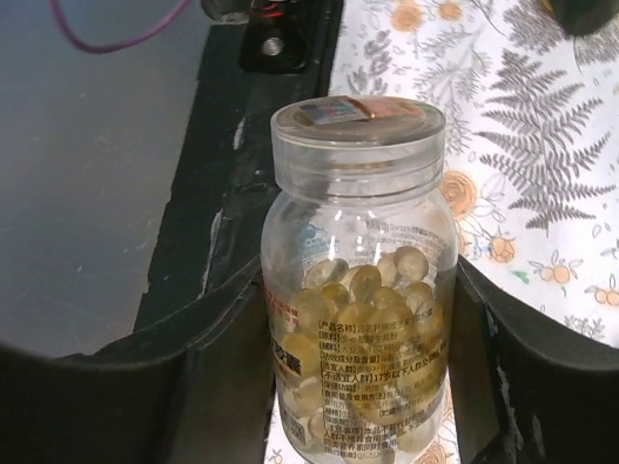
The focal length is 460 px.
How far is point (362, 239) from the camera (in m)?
0.100
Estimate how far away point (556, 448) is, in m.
0.063
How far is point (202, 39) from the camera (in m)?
0.461
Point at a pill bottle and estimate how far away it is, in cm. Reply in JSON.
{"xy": [358, 241], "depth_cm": 10.0}
